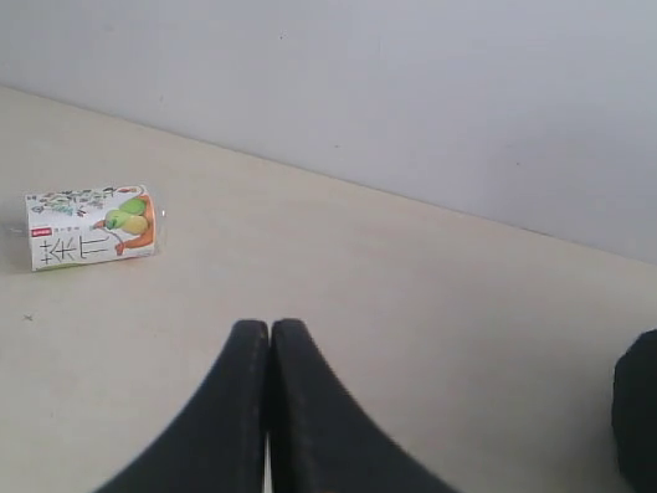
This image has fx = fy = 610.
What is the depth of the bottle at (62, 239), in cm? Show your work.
Real size: about 6.8 cm
Edge pixels: (56, 192), (66, 266)
Size in pixels = sqrt((66 - 56)^2 + (266 - 192)^2) = 75 px
Depth = focal length * real size / size in pixels = 610 * 6.8 / 75 = 55.3 cm
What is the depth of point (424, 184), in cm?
76.8
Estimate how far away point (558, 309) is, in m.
0.63
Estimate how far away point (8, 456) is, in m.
0.41
